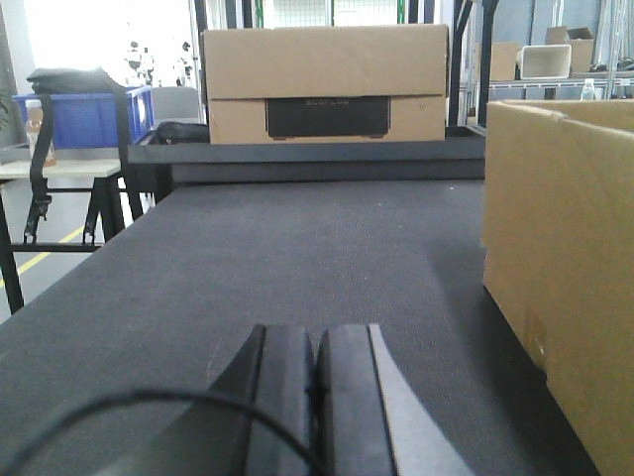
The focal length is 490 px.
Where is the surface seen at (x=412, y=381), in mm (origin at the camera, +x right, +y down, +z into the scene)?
(79, 122, 369)

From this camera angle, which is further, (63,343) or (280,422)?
(63,343)

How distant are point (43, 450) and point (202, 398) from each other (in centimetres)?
30.8

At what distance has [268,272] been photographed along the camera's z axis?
568 millimetres

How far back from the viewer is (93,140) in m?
1.358

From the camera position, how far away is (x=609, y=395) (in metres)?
0.262

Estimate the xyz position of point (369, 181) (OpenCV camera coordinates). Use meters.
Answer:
(0.121, -0.070, 0.944)

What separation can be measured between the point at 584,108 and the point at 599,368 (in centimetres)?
27.6

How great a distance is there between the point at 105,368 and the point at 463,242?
0.444 metres

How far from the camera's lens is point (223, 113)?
3.050 feet

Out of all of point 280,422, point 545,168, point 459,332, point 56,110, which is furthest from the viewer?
point 56,110

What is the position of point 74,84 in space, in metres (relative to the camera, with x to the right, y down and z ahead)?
(-0.617, -0.356, 1.319)

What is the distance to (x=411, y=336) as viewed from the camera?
16.75 inches

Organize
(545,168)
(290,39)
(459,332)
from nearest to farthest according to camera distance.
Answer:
(545,168), (459,332), (290,39)

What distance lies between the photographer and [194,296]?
51.7 cm

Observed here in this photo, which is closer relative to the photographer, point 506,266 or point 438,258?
point 506,266

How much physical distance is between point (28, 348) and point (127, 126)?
0.991 metres

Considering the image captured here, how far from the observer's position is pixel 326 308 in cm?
48.0

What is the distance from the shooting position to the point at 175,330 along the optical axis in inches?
17.76

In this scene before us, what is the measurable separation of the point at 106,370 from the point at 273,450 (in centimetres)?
37.2

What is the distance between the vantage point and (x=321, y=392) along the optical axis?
84 millimetres

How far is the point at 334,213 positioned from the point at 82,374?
1.498ft

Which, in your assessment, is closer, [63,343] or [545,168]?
[545,168]
